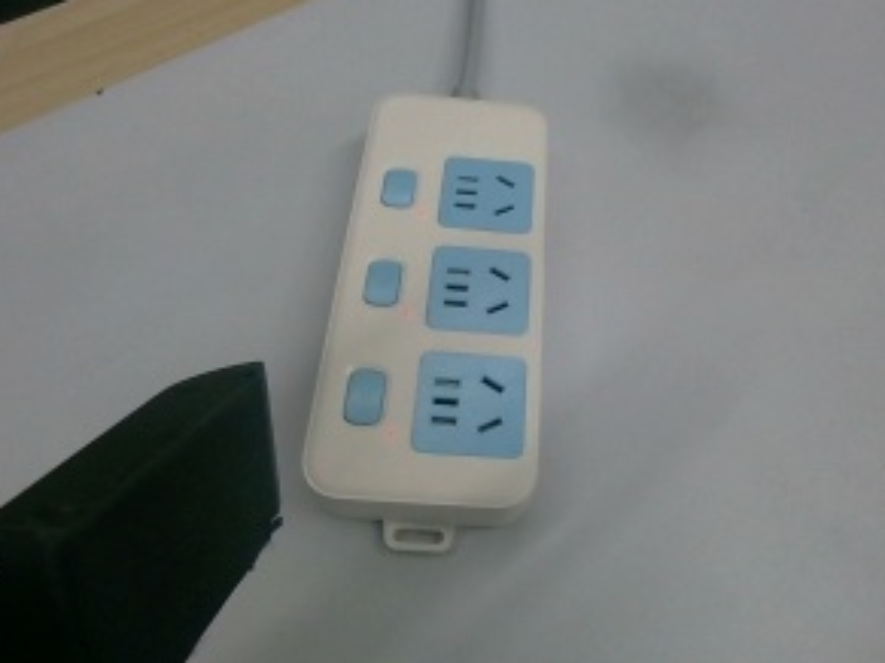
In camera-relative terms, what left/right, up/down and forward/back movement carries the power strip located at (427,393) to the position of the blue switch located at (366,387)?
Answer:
left 19 mm, up 2 mm, back 1 mm
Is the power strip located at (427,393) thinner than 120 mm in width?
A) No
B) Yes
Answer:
B
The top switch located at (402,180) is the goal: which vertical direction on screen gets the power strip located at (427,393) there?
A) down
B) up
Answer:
B
